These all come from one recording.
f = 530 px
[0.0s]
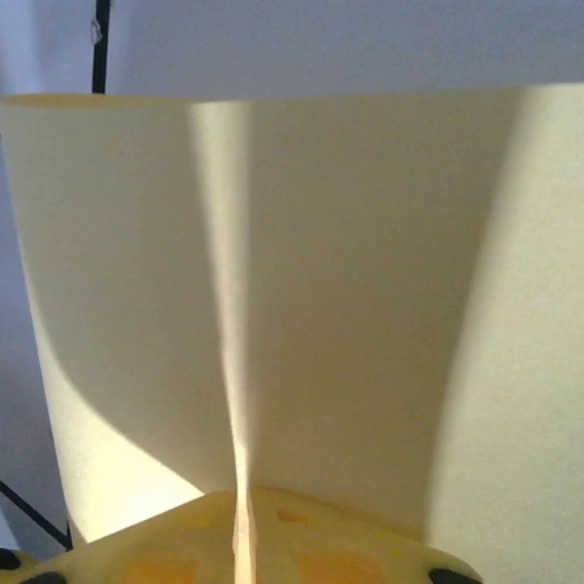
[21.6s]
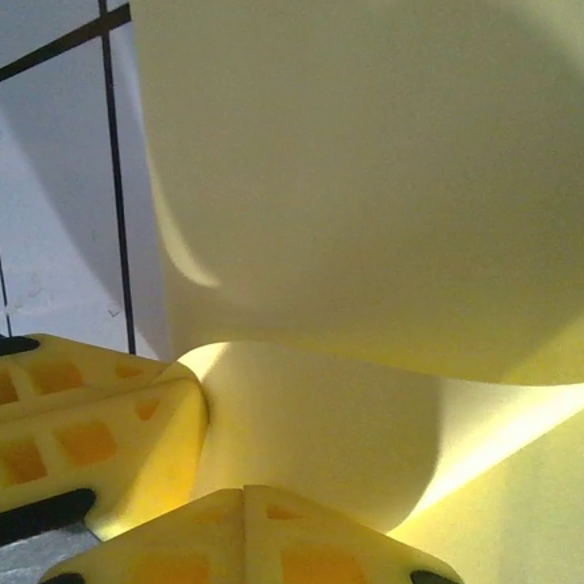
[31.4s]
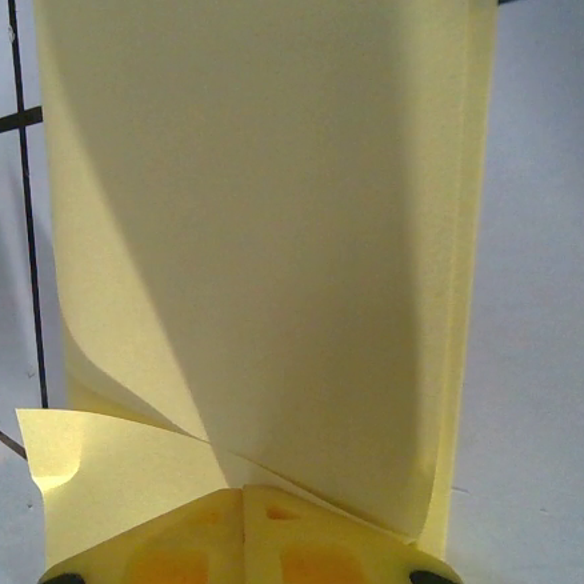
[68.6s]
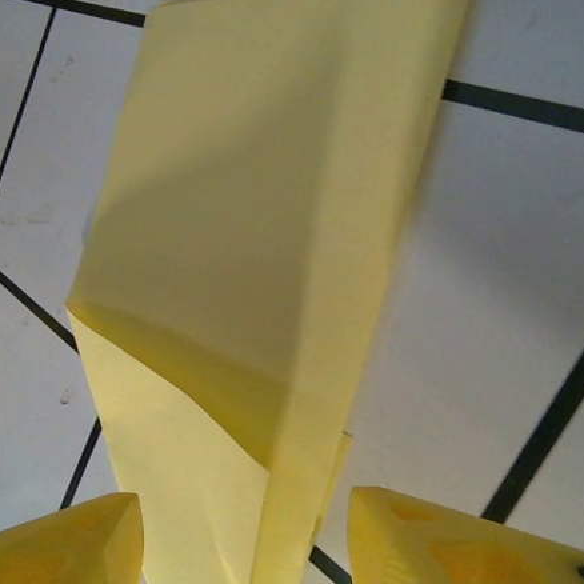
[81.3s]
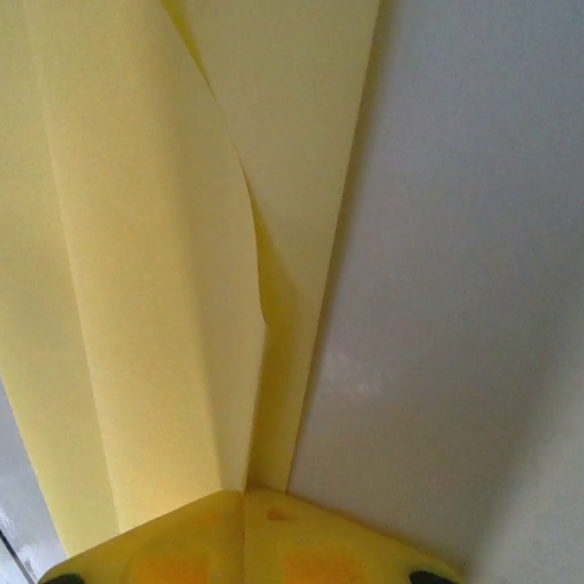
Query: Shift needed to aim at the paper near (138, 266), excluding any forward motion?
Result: 1.9 cm to the left, 3.8 cm up
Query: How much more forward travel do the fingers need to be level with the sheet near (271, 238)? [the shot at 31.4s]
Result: ~1.2 cm
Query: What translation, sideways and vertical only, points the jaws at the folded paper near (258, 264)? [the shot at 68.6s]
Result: 0.5 cm to the right, 2.7 cm up
